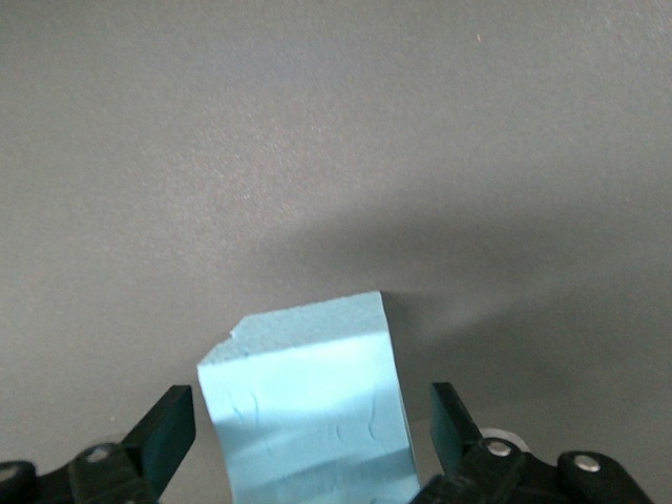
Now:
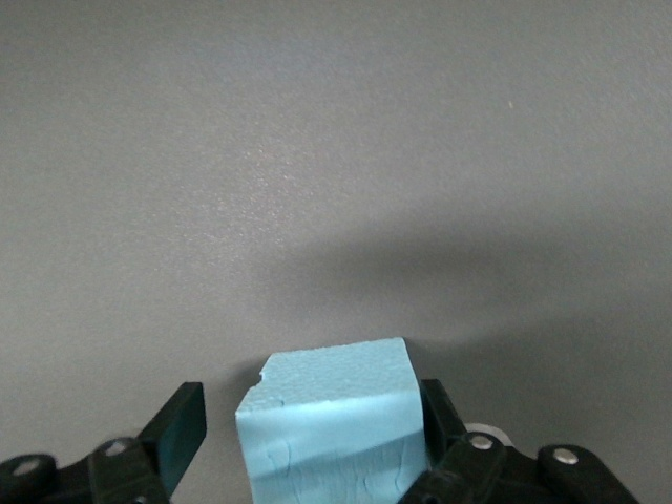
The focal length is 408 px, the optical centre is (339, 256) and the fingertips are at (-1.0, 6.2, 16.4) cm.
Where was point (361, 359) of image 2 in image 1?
[334, 312]
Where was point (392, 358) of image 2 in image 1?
[365, 308]
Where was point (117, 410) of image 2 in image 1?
[100, 412]
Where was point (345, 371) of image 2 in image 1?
[317, 322]
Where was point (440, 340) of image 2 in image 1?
[418, 292]
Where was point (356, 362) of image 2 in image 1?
[328, 315]
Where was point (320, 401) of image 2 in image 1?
[285, 348]
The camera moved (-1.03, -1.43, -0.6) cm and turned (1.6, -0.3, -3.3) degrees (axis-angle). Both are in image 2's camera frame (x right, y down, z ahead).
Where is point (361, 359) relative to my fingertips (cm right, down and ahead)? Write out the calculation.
Match in image 1: (334, 312)
Lens distortion: small
With the camera's turn undone = (334, 312) rotated by (-1.6, 0.3, 3.3) degrees = (333, 323)
Disparity in y = 323 - 359 = -36 px
Pixels from centre = 323 - 256 = 67 px
Depth = (focal length · move down - pixels from centre · move ahead) / disparity = (408 · (-1.43) - 67 · (-0.6)) / (-36) = (-583.44 - (-40.2)) / (-36) = -543.24 / (-36) = 15.1 cm
Right of the camera = (x - centre x) · depth / focal length = (361 - 339) · 15.1 / 408 = 0.8 cm
Down from the camera = (y - centre y) · depth / focal length = (359 - 256) · 15.1 / 408 = 3.8 cm
From the fingertips = (right, down, depth) - fingertips = (0.8, 3.8, 15.1) - (-1.0, 6.2, 16.4) = (1.8, -2.4, -1.3) cm
Would closing now pinch that exact spot? no
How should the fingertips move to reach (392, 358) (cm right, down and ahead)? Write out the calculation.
Match in image 1: (365, 308)
Lens distortion: small
With the camera's turn undone = (365, 308) rotated by (-1.6, 0.3, 3.3) degrees = (364, 321)
Disparity in y = 321 - 358 = -37 px
Pixels from centre = 321 - 256 = 65 px
Depth = (focal length · move down - pixels from centre · move ahead) / disparity = (408 · (-1.43) - 65 · (-0.6)) / (-37) = (-583.44 - (-39)) / (-37) = -544.44 / (-37) = 14.7 cm
Right of the camera = (x - centre x) · depth / focal length = (392 - 339) · 14.7 / 408 = 1.9 cm
Down from the camera = (y - centre y) · depth / focal length = (358 - 256) · 14.7 / 408 = 3.7 cm
From the fingertips = (right, down, depth) - fingertips = (1.9, 3.7, 14.7) - (-1.0, 6.2, 16.4) = (2.9, -2.5, -1.7) cm
Would closing now pinch that exact spot? no
